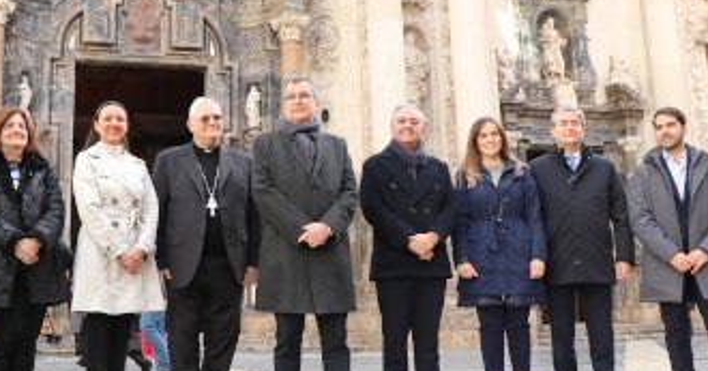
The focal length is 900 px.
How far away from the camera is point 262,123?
55.4 feet

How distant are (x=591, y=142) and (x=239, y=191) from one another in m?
15.2

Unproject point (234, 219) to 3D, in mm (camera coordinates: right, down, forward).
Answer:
(-709, 206, 5334)

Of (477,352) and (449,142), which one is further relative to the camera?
(449,142)

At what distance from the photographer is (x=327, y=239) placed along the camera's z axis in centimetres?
510

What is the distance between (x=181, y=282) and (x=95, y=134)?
1165 mm

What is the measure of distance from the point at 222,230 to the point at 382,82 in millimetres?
11248

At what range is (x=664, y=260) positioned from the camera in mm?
6060

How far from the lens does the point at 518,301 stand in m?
5.77

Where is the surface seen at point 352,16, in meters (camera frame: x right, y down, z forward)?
(-0.02, -3.22, 17.06)

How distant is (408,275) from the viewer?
5.41 metres

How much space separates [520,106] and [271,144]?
13.8m

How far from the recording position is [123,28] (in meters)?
16.5

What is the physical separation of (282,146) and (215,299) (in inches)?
38.6

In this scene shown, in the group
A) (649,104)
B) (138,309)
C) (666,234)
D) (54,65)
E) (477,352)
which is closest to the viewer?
(138,309)

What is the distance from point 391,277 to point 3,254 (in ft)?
7.36

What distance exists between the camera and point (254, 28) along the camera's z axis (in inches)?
688

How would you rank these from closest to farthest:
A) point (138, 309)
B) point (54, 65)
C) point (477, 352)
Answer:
point (138, 309) → point (477, 352) → point (54, 65)

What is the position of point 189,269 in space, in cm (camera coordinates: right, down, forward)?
(-95, 49, 517)

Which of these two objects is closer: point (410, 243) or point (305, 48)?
point (410, 243)

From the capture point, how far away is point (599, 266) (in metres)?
5.93

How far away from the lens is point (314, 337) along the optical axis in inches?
539
